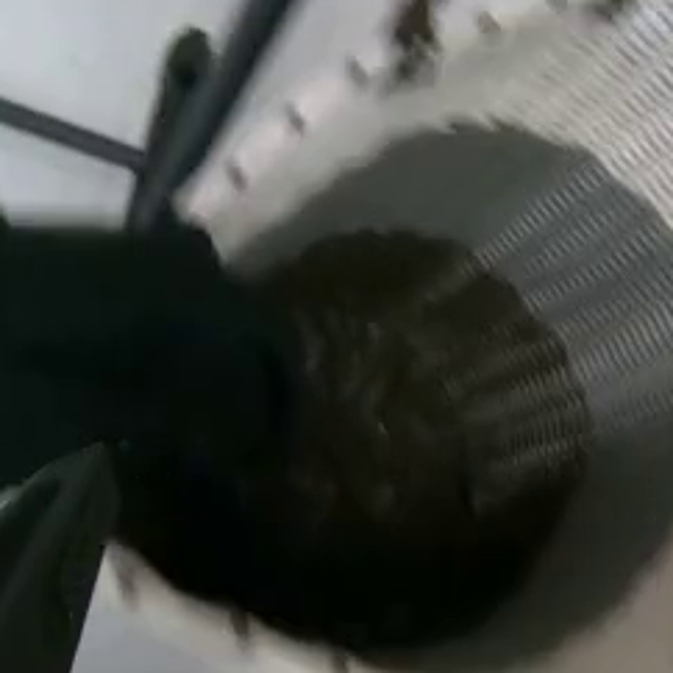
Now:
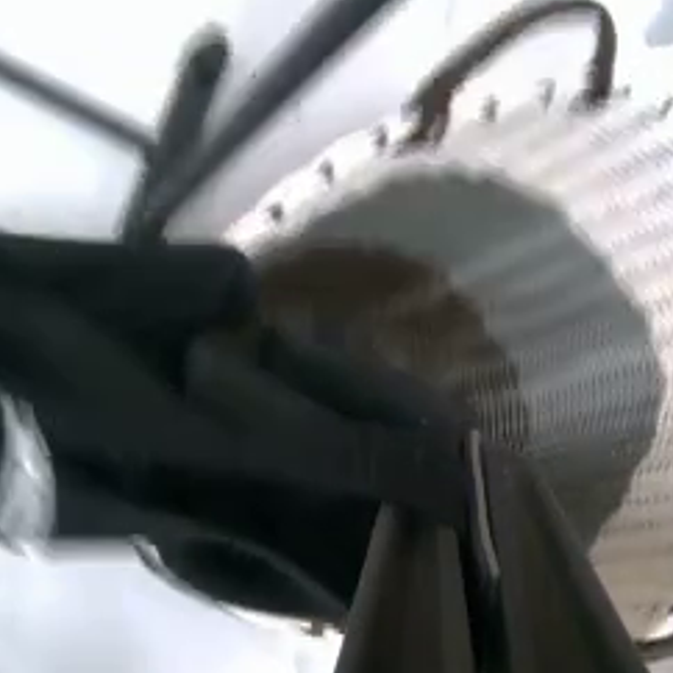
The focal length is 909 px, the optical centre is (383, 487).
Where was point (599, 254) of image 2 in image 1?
[645, 198]
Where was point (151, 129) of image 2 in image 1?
[138, 148]
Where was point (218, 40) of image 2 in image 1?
[194, 38]
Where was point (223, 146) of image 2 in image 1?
[199, 132]
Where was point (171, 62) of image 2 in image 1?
[152, 72]
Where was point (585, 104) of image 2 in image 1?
[608, 1]
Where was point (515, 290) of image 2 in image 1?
[552, 256]
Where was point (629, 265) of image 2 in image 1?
out of view
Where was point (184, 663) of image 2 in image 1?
out of view
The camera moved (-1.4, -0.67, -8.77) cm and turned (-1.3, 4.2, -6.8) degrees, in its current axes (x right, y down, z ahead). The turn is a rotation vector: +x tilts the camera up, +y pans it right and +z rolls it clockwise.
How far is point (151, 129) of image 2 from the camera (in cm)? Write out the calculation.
In image 1: (138, 148)
Lens distortion: small
Without the rotation = (138, 148) rotated by (1.3, -4.2, 6.8) degrees = (107, 85)
Shift in x = 107 - 151 = -44 px
Pixels from centre = 107 - 383 = -276 px
Depth = (focal length * move right - pixels from centre * move ahead) / shift = (909 * (-1.4) - (-276) * (-8.77)) / (-44) = (-1272.6 - 2420.52) / (-44) = -3693.12 / (-44) = 83.9 cm
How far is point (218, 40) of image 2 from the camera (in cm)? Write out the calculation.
In image 1: (194, 38)
Lens distortion: small
Without the rotation = (194, 38) rotated by (1.3, -4.2, 6.8) degrees = (179, -19)
Shift in y = -19 - 40 = -59 px
Pixels from centre = -19 - 487 = -506 px
Depth = (focal length * move down - pixels from centre * move ahead) / shift = (909 * (-0.67) - (-506) * (-8.77)) / (-59) = (-609.03 - 4437.62) / (-59) = -5046.65 / (-59) = 85.5 cm
